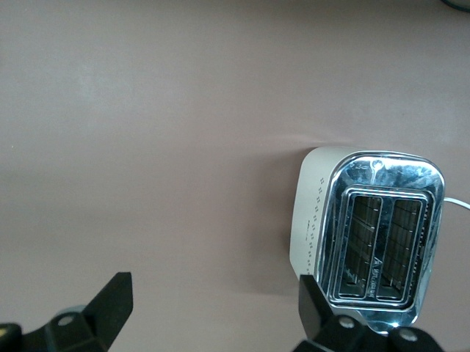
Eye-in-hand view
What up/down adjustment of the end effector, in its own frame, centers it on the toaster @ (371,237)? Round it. down by 4 centimetres
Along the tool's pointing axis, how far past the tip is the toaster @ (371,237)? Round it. 20 centimetres
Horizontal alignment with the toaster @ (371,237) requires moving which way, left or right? right
